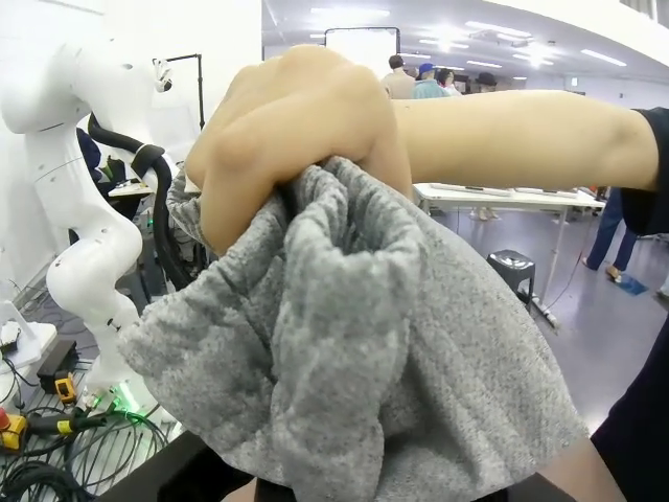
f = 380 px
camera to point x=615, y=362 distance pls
approximately 177.7 cm

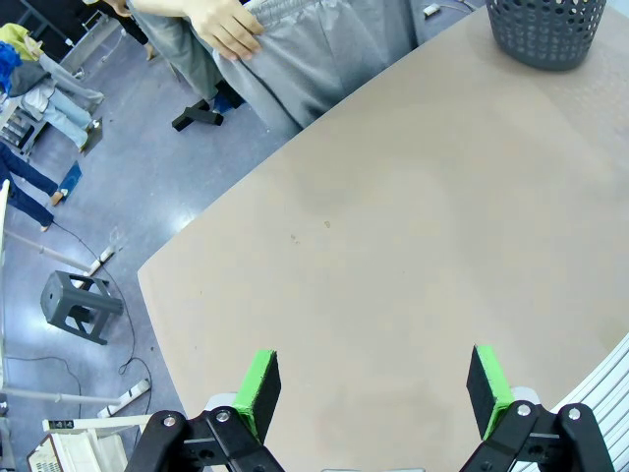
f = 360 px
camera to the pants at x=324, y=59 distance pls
approximately 56.2 cm

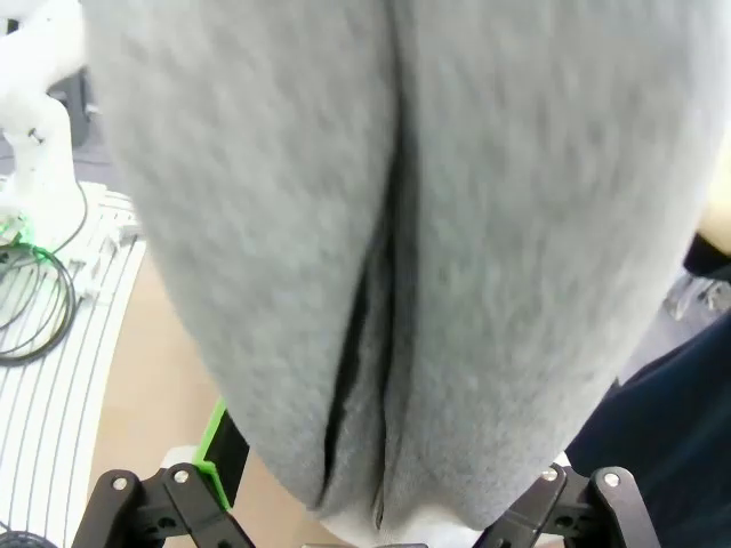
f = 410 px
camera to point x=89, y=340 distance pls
approximately 53.8 cm

